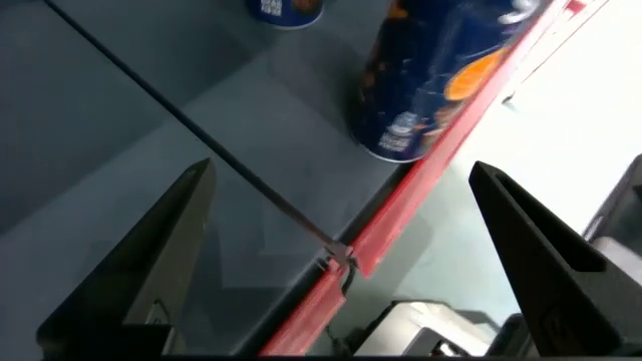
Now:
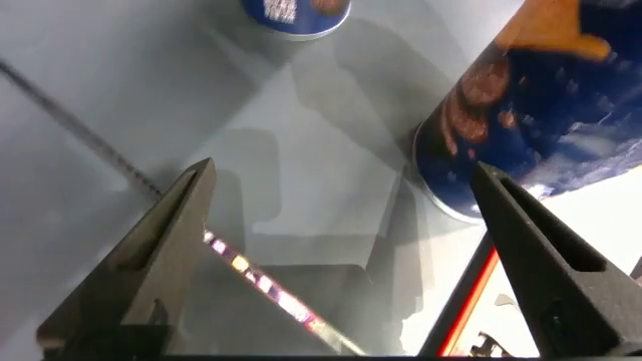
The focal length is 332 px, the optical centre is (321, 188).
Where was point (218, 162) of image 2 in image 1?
[220, 101]
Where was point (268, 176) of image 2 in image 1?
[255, 112]
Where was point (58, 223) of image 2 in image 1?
[107, 129]
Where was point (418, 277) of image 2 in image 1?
[356, 181]
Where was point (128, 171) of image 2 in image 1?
[157, 102]
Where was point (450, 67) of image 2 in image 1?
hidden
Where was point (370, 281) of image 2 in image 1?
[321, 181]
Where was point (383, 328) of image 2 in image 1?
[328, 210]
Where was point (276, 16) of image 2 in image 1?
[268, 11]
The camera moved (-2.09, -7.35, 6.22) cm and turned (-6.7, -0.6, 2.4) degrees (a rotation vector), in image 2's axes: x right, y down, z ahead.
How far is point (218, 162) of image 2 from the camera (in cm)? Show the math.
Same point in image 1: (220, 101)
Lens distortion: small
With the camera's turn undone = (220, 101) rotated by (6.7, 0.6, -2.4) degrees = (216, 63)
Parallax in y = 63 - 162 = -99 px
Pixels from centre = 63 - 188 = -125 px
Depth = (focal length × move down - pixels from centre × move ahead) / parallax = (332 × (-7.35) - (-125) × 6.22) / (-99) = (-2440.2 - (-777.5)) / (-99) = -1662.7 / (-99) = 16.8 cm
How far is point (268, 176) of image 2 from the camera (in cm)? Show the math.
Same point in image 1: (255, 112)
Lens distortion: small
With the camera's turn undone = (255, 112) rotated by (6.7, 0.6, -2.4) degrees = (252, 73)
Parallax in y = 73 - 176 = -103 px
Pixels from centre = 73 - 188 = -115 px
Depth = (focal length × move down - pixels from centre × move ahead) / parallax = (332 × (-7.35) - (-115) × 6.22) / (-103) = (-2440.2 - (-715.3)) / (-103) = -1724.9 / (-103) = 16.7 cm
